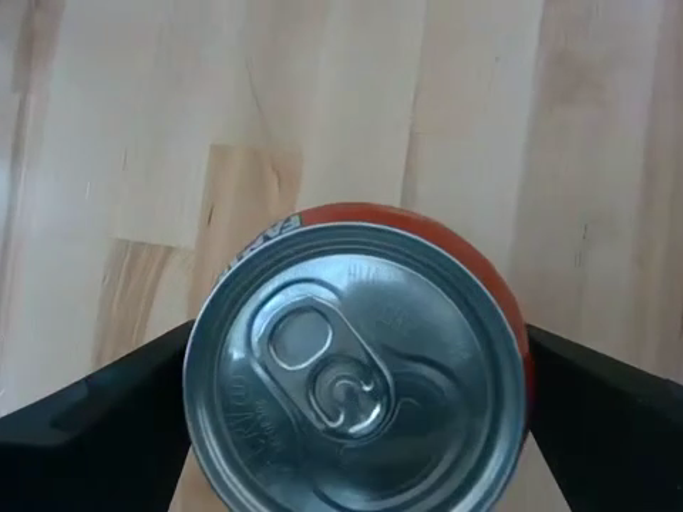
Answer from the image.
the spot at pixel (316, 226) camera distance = 8 cm.
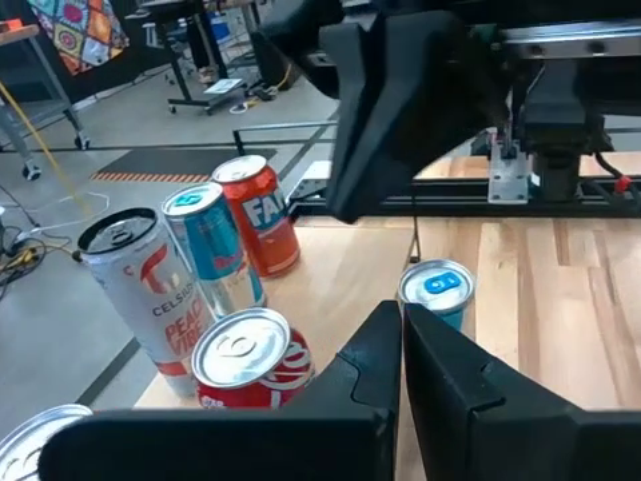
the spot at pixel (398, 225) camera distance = 59 cm.
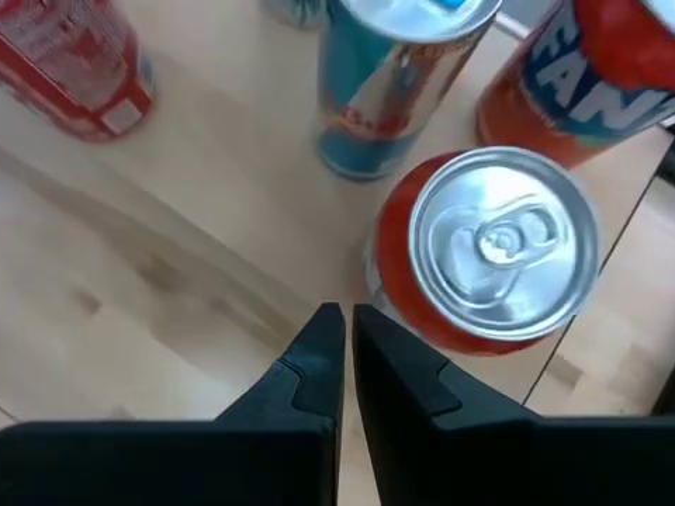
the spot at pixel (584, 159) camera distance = 22 cm.
